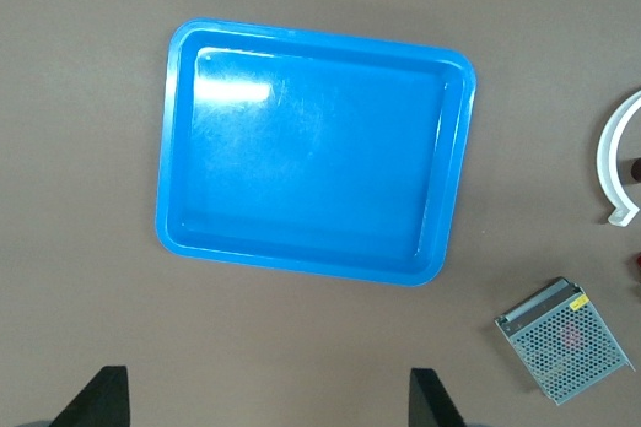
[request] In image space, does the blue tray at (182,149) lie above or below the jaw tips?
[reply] Above.
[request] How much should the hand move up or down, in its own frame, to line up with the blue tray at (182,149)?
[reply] 4 in up.
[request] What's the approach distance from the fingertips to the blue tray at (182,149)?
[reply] 15 in.
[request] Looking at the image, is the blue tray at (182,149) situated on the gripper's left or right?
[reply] Left.
